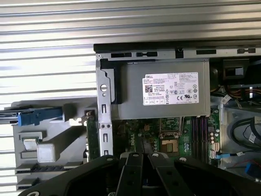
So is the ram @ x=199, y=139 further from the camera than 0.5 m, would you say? No
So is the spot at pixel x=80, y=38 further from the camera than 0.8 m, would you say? No
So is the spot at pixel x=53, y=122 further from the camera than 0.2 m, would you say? Yes
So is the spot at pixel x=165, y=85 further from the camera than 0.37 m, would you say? No
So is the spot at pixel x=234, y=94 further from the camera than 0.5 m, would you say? No
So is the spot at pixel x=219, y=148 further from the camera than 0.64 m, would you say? No
